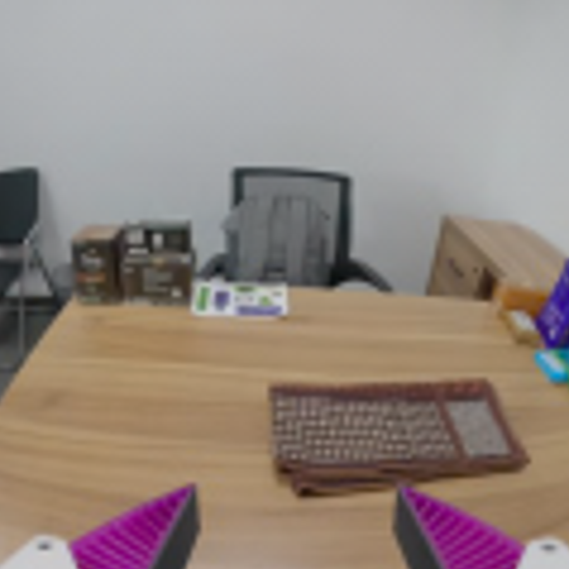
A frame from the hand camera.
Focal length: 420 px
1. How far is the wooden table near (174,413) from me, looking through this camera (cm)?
~56.6 cm
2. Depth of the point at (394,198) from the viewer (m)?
~1.971 m
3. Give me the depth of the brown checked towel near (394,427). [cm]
~54.7 cm
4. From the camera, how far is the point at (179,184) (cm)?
~187.9 cm
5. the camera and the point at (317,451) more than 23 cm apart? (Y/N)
Y
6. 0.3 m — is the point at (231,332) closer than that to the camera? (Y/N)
N
